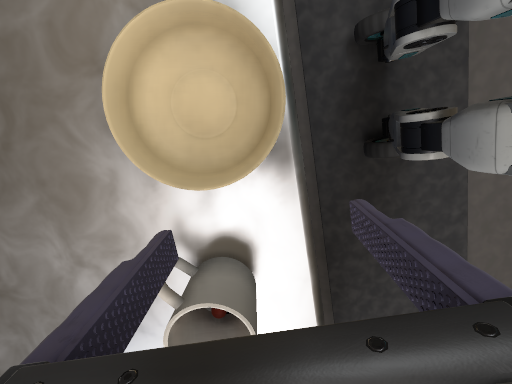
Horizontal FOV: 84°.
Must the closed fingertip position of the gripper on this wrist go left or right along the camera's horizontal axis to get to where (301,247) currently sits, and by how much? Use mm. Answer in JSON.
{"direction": "right", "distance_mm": 47}

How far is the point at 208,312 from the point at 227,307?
0.110m

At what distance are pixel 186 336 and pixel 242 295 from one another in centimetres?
7.4

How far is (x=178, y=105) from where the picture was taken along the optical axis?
273 mm

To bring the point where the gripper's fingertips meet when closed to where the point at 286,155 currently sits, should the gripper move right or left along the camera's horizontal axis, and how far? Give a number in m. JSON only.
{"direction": "right", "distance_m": 0.027}

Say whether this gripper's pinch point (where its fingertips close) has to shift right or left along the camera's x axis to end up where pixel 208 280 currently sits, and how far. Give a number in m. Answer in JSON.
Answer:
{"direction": "left", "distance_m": 0.049}

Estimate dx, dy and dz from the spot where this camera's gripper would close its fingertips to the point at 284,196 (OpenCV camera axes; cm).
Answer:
(2.6, -2.3, 9.4)

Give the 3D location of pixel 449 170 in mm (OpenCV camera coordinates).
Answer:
(773, -86, 1130)

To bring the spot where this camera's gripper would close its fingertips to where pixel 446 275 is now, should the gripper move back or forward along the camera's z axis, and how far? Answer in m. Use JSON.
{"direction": "back", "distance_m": 0.106}

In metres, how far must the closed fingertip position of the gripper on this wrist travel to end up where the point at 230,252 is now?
0.122

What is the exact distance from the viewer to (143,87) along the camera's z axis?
0.852 ft

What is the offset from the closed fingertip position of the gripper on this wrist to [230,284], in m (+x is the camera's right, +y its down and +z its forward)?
(-0.028, 0.058, 0.057)

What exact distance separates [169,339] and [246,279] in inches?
3.47

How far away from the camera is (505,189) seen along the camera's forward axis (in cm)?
115.9

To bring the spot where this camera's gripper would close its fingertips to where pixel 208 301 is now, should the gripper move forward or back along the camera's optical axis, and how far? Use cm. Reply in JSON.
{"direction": "forward", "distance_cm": 2.6}

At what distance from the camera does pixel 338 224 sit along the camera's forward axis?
1191 mm

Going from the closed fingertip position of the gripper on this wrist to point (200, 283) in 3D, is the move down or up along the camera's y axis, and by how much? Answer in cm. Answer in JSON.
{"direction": "down", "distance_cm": 5.7}

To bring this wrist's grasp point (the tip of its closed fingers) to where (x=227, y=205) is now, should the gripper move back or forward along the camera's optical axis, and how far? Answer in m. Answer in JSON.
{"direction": "forward", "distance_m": 0.097}

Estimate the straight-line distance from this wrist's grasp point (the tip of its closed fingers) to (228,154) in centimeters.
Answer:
9.9

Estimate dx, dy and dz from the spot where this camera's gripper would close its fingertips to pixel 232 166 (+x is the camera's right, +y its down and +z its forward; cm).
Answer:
(-2.6, -5.2, 5.9)
